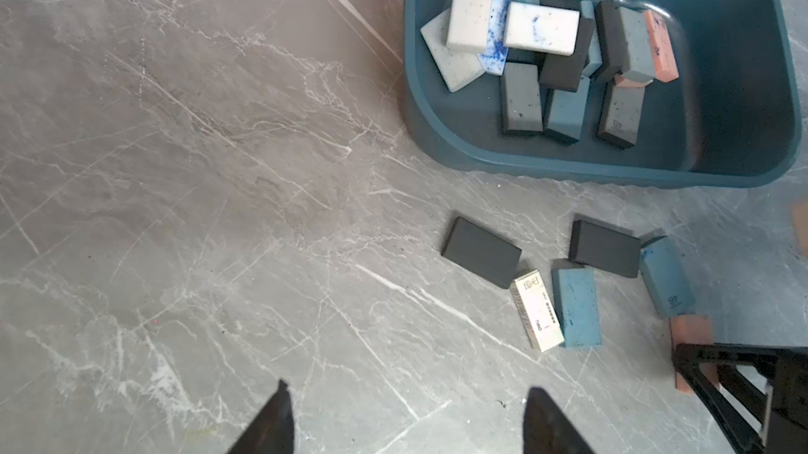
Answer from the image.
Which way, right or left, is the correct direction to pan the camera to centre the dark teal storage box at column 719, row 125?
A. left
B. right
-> B. right
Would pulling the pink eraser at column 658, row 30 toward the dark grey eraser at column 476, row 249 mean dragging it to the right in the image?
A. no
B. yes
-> A. no
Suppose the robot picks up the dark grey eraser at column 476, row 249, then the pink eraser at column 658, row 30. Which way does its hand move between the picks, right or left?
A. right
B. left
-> A. right
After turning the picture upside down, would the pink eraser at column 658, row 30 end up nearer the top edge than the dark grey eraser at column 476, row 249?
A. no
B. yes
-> A. no
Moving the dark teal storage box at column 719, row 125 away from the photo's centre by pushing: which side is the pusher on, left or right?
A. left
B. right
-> A. left
